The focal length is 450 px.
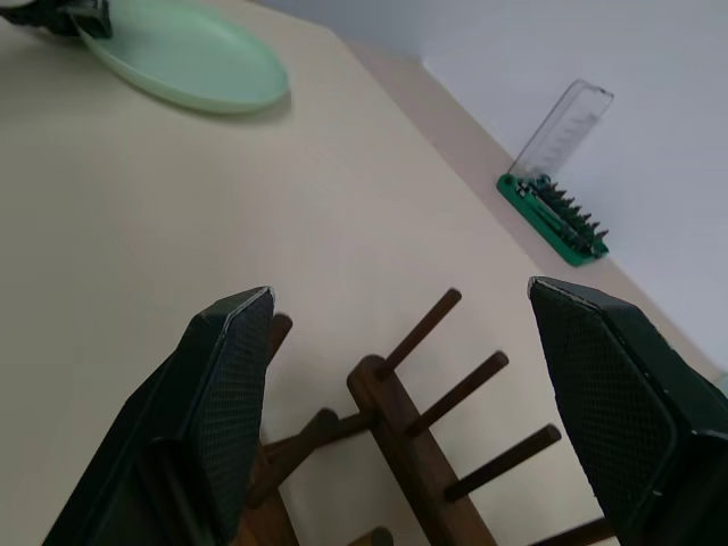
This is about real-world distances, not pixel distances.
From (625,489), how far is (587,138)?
2.160 feet

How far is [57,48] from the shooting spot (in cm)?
34.7

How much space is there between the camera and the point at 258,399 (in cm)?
9.1

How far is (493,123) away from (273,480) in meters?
0.68

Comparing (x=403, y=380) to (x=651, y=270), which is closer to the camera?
(x=403, y=380)

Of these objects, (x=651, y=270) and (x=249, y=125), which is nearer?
(x=249, y=125)

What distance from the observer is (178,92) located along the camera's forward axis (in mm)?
356

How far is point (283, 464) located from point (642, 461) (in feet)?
0.43

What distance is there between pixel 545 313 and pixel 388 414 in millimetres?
168

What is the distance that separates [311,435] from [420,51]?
2.624ft

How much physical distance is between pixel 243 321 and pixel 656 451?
67 millimetres

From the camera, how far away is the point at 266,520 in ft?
0.59

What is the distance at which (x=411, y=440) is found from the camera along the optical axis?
24.2 centimetres

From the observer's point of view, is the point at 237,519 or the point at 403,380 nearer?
the point at 237,519

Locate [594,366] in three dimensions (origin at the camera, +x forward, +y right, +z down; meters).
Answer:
(0.075, 0.039, 0.016)

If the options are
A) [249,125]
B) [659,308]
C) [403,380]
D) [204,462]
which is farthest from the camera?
[659,308]

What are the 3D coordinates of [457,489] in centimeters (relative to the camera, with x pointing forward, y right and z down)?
(22.4, 5.0, 10.9)

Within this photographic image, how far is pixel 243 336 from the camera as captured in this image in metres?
0.08

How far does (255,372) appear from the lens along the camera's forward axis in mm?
88

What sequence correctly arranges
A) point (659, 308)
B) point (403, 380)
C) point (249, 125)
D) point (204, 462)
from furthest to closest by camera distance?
point (659, 308) > point (249, 125) > point (403, 380) > point (204, 462)

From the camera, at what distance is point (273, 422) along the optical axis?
0.750 feet

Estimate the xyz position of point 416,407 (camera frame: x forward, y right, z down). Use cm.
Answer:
(27.2, 3.5, 8.2)

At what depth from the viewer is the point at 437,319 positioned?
23.5cm
